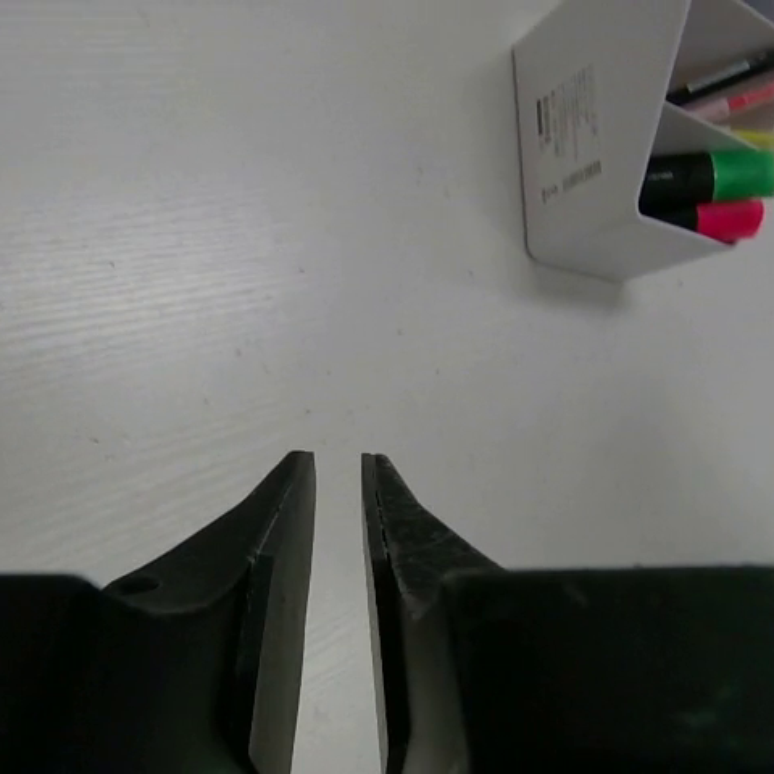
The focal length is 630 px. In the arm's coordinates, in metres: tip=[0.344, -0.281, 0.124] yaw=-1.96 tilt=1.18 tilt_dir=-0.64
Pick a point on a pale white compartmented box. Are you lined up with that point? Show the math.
Pale white compartmented box: pixel (599, 65)
Going straight down, the gripper lands at: (197, 492)
Offset right in the image ~ 0.177 m
Offset up in the image ~ 0.217 m
Image right, in the arm's axes = (cos(yaw), sin(yaw)) = (cos(-1.96), sin(-1.96)) = (-0.379, -0.925)
Image up, in the arm's axes = (-sin(yaw), cos(yaw)) = (0.925, -0.379)
Move = offset right * image right + offset up * image up = 0.177 * (-0.379, -0.925) + 0.217 * (0.925, -0.379) = (0.134, -0.246) m
Goal = tip + move = (0.344, -0.281) + (0.134, -0.246) = (0.478, -0.527) m
Distance to move = sqrt(0.134**2 + (-0.246)**2) = 0.280 m
Lined up (within 0.02 m)? 0.280 >= 0.02, so no
